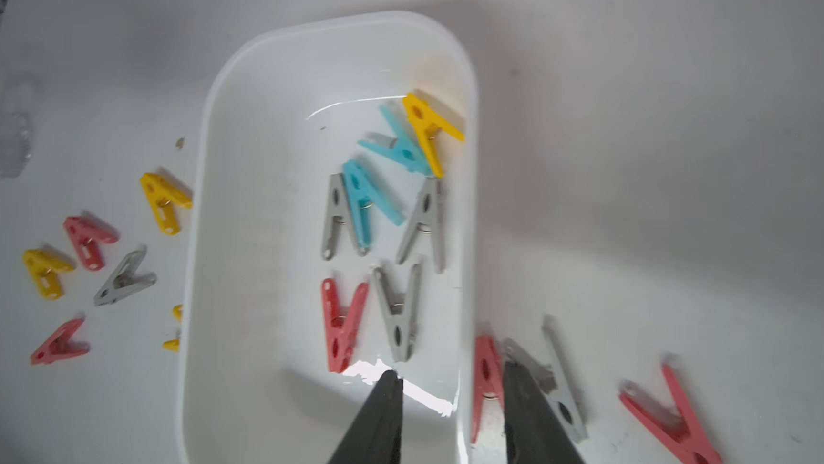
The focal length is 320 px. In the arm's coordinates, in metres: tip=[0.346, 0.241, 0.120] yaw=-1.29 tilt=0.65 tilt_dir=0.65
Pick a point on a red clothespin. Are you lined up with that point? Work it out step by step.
Red clothespin: at (340, 325)
Spot straight below the gripper: (470, 303)
Gap right in the picture ≈ -0.083 m
Gap up in the picture ≈ -0.016 m
Picture right, in the arm's axes = (cos(yaw), sin(yaw)) = (cos(-1.29), sin(-1.29)) = (0.277, -0.961)
Picture up, in the arm's axes = (-sin(yaw), cos(yaw)) = (0.961, 0.277)
Move = gap right * picture right + gap up * picture up = -0.083 * (0.277, -0.961) + (-0.016) * (0.961, 0.277) = (-0.038, 0.075) m
Goal = tip + move = (0.346, 0.241) + (-0.038, 0.075) = (0.308, 0.316) m
Length of the move = sqrt((-0.038)^2 + 0.075^2) = 0.084 m
Lined up (within 0.02 m)? 0.084 >= 0.02, so no
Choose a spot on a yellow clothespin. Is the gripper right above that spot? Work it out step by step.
Yellow clothespin: at (423, 116)
Spot straight below the gripper: (470, 303)
Gap right in the picture ≈ -0.026 m
Gap up in the picture ≈ 0.107 m
Picture right, in the arm's axes = (cos(yaw), sin(yaw)) = (cos(-1.29), sin(-1.29)) = (0.277, -0.961)
Picture up, in the arm's axes = (-sin(yaw), cos(yaw)) = (0.961, 0.277)
Move = gap right * picture right + gap up * picture up = -0.026 * (0.277, -0.961) + 0.107 * (0.961, 0.277) = (0.096, 0.055) m
Goal = tip + move = (0.346, 0.241) + (0.096, 0.055) = (0.442, 0.296) m
Length of the move = sqrt(0.096^2 + 0.055^2) = 0.111 m
Lined up (within 0.02 m)? 0.111 >= 0.02, so no
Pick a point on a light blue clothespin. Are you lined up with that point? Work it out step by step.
Light blue clothespin: at (363, 192)
Spot straight below the gripper: (470, 303)
Gap right in the picture ≈ -0.068 m
Gap up in the picture ≈ 0.064 m
Picture right, in the arm's axes = (cos(yaw), sin(yaw)) = (cos(-1.29), sin(-1.29)) = (0.277, -0.961)
Picture up, in the arm's axes = (-sin(yaw), cos(yaw)) = (0.961, 0.277)
Move = gap right * picture right + gap up * picture up = -0.068 * (0.277, -0.961) + 0.064 * (0.961, 0.277) = (0.043, 0.083) m
Goal = tip + move = (0.346, 0.241) + (0.043, 0.083) = (0.389, 0.324) m
Length of the move = sqrt(0.043^2 + 0.083^2) = 0.093 m
Lined up (within 0.02 m)? 0.093 >= 0.02, so no
